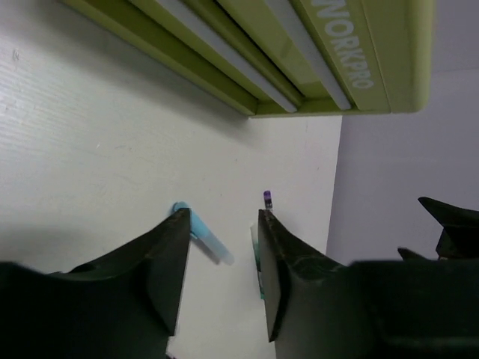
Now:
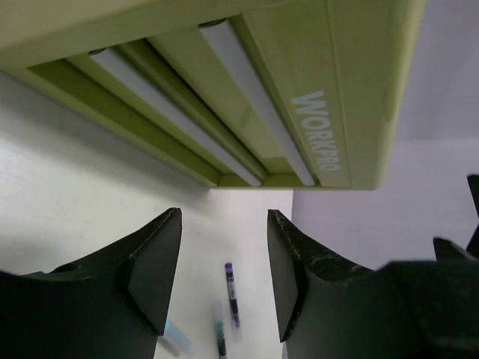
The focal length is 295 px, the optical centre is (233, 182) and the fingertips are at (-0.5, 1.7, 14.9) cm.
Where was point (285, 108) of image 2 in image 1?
[306, 14]
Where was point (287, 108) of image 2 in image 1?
[308, 12]
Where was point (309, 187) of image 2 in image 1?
[345, 111]
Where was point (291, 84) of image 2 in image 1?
out of view
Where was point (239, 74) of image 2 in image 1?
out of view
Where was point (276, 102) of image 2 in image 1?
[296, 8]
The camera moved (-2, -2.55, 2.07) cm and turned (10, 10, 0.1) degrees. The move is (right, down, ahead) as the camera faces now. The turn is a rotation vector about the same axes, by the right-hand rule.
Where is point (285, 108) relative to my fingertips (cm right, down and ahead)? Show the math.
In image 1: (306, 14)
Lens distortion: small
With the camera's turn undone = (306, 14) rotated by (-10, -10, -0.1) degrees = (249, 80)
Shift in x = 249 - 285 = -36 px
Pixels from centre = 249 - 233 = 16 px
Depth = (focal length * move right - pixels from centre * move ahead) / shift = (295 * (-2) - 16 * 2.07) / (-36) = (-590 - 33.12) / (-36) = -623.12 / (-36) = 17.3 cm
Right of the camera = (x - centre x) * depth / focal length = (285 - 233) * 17.3 / 295 = 3.0 cm
Down from the camera = (y - centre y) * depth / focal length = (108 - 182) * 17.3 / 295 = -4.3 cm
Offset = (right, down, depth) - fingertips = (3.0, -4.3, 17.3) - (-0.5, 1.7, 14.9) = (3.5, -6.0, 2.4) cm
Between the fingers? no
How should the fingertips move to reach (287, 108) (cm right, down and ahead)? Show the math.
In image 1: (308, 12)
Lens distortion: small
With the camera's turn undone = (308, 12) rotated by (-10, -10, -0.1) degrees = (251, 78)
Shift in x = 251 - 287 = -36 px
Pixels from centre = 251 - 233 = 18 px
Depth = (focal length * move right - pixels from centre * move ahead) / shift = (295 * (-2) - 18 * 2.07) / (-36) = (-590 - 37.26) / (-36) = -627.26 / (-36) = 17.4 cm
Right of the camera = (x - centre x) * depth / focal length = (287 - 233) * 17.4 / 295 = 3.2 cm
Down from the camera = (y - centre y) * depth / focal length = (108 - 182) * 17.4 / 295 = -4.4 cm
Offset = (right, down, depth) - fingertips = (3.2, -4.4, 17.4) - (-0.5, 1.7, 14.9) = (3.7, -6.1, 2.5) cm
Between the fingers? no
